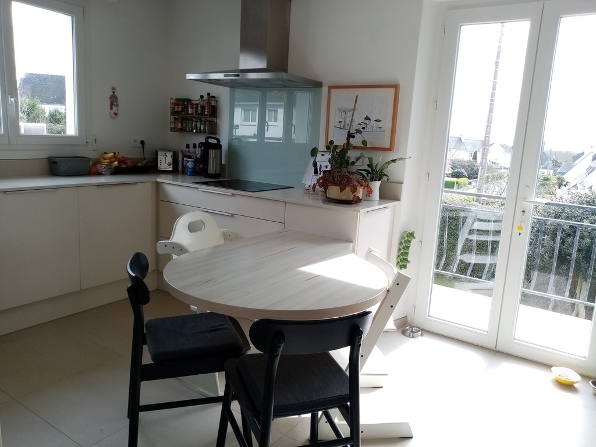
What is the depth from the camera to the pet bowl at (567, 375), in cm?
262.5
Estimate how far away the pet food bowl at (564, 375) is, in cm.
262.5
